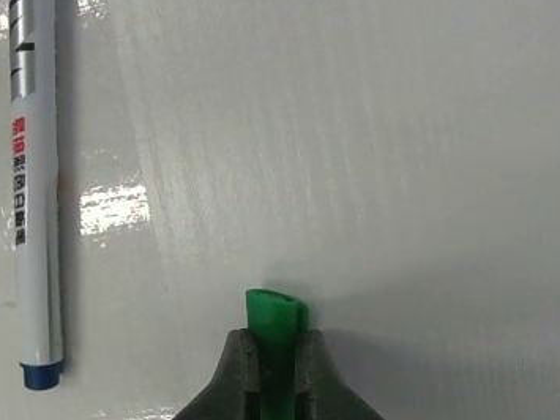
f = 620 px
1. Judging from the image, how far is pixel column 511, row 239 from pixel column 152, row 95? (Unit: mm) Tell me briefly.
Just about 88 millimetres.
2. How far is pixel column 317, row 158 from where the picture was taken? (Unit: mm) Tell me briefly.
Estimated at 142 millimetres.
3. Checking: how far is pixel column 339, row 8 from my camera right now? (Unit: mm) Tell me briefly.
Roughly 138 millimetres from the viewpoint.
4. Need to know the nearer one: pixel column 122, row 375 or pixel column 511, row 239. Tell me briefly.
Pixel column 511, row 239 is nearer the lens.
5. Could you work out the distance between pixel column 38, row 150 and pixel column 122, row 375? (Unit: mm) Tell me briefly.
Roughly 60 millimetres in a straight line.
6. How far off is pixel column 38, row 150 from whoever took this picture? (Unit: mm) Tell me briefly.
147 millimetres or so.
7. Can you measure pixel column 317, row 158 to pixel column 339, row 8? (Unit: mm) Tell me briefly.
32 millimetres
